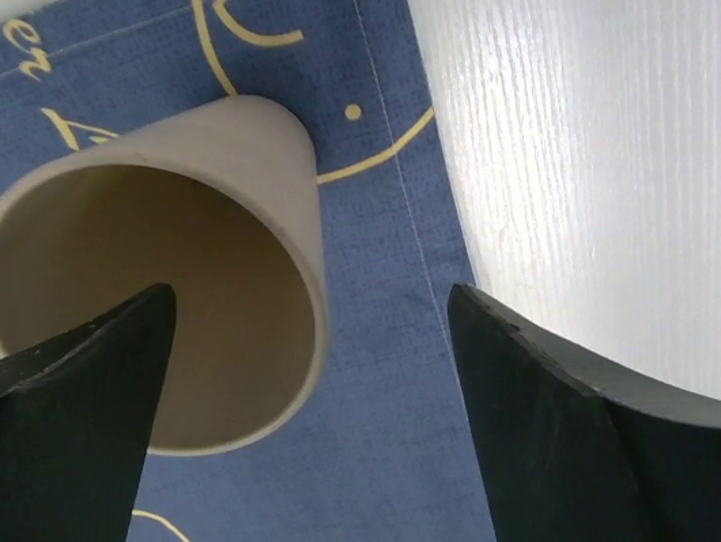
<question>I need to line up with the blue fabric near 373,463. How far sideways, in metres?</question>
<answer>It's 0.033m right.</answer>
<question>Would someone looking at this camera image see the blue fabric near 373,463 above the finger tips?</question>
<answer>No.</answer>
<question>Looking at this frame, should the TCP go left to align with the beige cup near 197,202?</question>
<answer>Yes</answer>
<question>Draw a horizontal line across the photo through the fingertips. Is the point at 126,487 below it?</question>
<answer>Yes.</answer>
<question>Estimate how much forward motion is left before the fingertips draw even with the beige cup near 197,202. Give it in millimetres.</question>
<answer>That'd be 75mm.</answer>
